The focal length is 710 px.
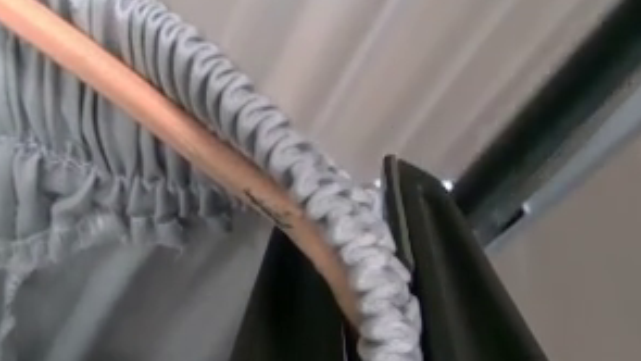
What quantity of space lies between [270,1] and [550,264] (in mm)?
800

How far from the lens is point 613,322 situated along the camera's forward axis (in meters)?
1.346

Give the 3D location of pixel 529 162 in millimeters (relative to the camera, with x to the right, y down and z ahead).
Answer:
(85, -7, 293)

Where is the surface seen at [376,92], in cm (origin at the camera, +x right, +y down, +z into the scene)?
(10.6, -16.8, 136.4)

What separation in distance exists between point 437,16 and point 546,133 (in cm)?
99.3

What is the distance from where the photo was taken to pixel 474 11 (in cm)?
124.9

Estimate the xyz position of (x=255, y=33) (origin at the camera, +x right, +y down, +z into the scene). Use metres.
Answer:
(-0.109, -0.240, 1.162)

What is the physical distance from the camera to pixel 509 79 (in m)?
1.448

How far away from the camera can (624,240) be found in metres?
1.336

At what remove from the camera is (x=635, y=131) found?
1334 mm

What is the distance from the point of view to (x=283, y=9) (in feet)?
3.743

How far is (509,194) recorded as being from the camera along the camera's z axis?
30.9cm

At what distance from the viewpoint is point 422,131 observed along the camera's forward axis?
1490 millimetres

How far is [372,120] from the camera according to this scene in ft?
4.641

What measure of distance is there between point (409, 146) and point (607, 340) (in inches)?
21.53
